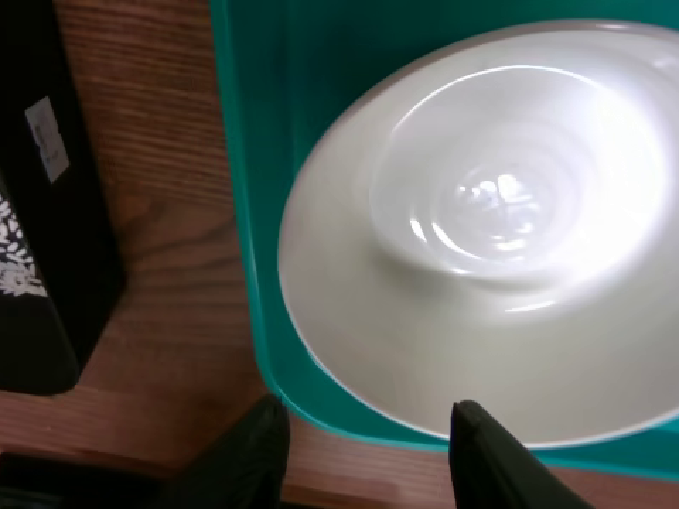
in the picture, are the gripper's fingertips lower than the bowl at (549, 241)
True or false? True
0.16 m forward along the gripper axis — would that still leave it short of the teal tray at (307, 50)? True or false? False
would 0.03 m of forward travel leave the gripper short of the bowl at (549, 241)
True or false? True
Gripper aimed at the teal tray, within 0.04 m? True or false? False
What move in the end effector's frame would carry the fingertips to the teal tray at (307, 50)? Left: 0.017 m / up: 0.067 m / forward: 0.071 m
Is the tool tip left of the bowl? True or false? True
